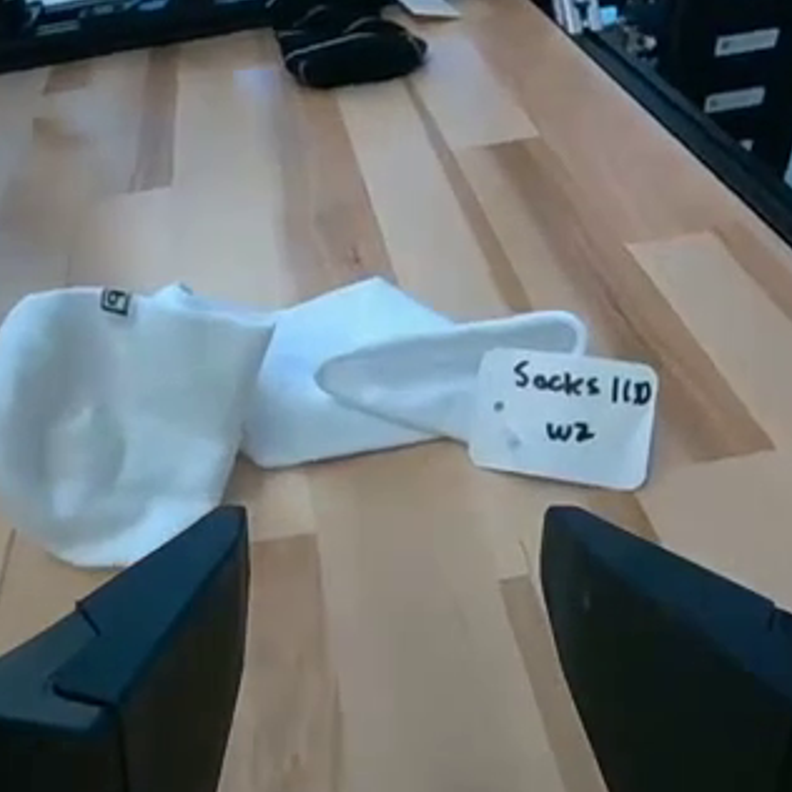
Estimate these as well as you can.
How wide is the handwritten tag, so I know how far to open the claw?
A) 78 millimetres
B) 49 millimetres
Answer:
B
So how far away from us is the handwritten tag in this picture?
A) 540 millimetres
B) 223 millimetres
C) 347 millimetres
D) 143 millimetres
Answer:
B
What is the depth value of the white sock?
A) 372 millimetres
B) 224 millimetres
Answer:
B
